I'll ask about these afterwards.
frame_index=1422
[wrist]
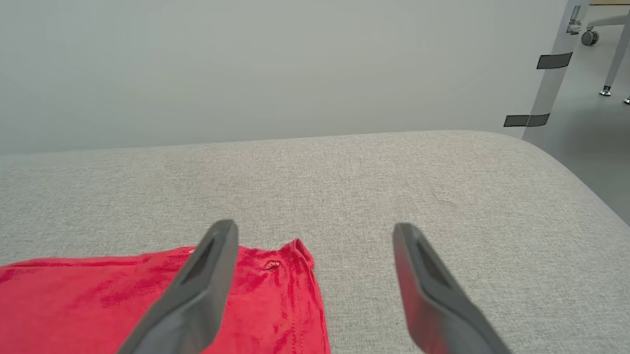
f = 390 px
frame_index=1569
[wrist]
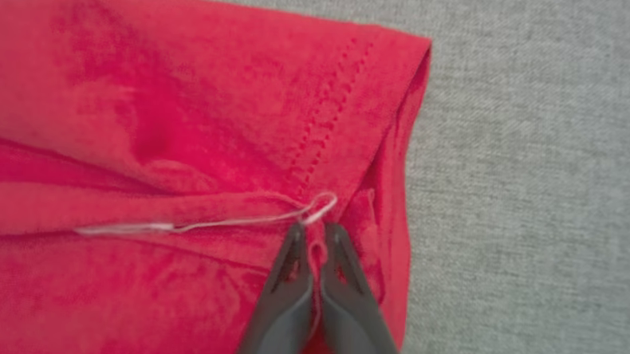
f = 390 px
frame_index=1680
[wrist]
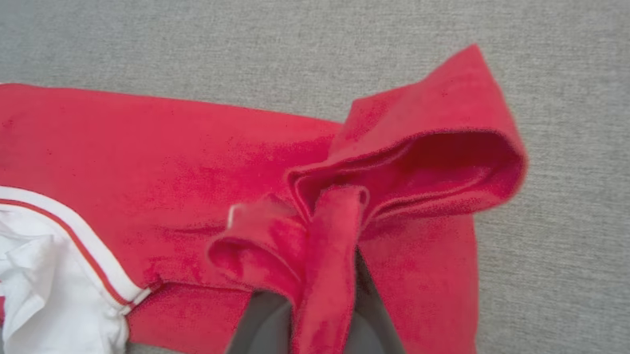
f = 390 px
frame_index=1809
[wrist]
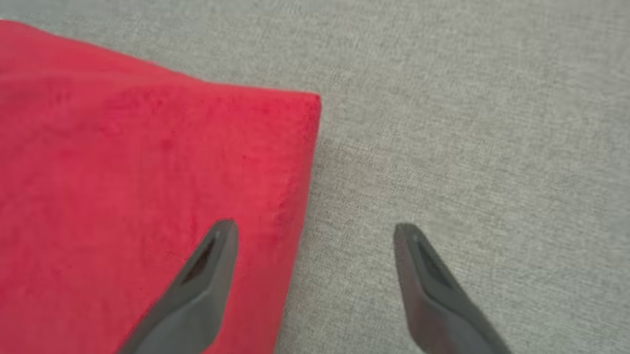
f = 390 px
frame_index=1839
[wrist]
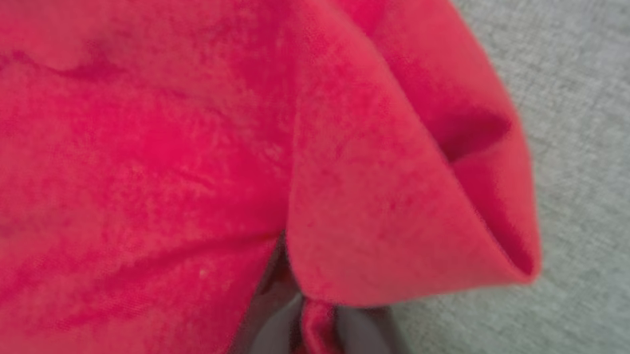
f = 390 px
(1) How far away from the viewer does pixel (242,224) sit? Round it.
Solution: roughly 10 centimeters
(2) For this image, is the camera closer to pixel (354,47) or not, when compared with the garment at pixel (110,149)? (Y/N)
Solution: Y
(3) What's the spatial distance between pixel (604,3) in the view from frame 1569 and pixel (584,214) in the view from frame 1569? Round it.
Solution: roughly 6 centimeters
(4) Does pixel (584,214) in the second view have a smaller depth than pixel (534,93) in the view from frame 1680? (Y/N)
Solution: Y
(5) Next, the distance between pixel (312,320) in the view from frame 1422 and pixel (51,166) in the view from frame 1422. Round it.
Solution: roughly 34 centimeters
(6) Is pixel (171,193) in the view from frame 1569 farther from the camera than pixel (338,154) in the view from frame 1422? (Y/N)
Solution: N
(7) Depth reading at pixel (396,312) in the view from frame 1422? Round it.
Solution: roughly 24 centimeters
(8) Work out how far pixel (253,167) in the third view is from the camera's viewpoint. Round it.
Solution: roughly 20 centimeters
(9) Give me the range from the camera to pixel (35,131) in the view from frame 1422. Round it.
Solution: roughly 65 centimeters
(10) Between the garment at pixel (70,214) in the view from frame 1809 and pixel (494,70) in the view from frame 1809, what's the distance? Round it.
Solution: roughly 20 centimeters
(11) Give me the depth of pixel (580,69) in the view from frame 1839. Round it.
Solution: roughly 8 centimeters
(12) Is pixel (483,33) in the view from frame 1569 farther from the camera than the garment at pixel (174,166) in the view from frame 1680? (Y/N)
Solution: N
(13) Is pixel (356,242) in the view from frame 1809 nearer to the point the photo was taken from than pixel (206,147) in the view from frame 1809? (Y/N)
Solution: N
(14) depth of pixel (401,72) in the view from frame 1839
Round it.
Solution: roughly 9 centimeters
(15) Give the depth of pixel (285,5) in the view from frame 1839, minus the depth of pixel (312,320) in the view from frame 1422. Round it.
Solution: -15 centimeters
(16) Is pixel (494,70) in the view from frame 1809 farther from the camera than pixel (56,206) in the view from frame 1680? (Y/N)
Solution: N
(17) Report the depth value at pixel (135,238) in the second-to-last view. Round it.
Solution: roughly 15 centimeters
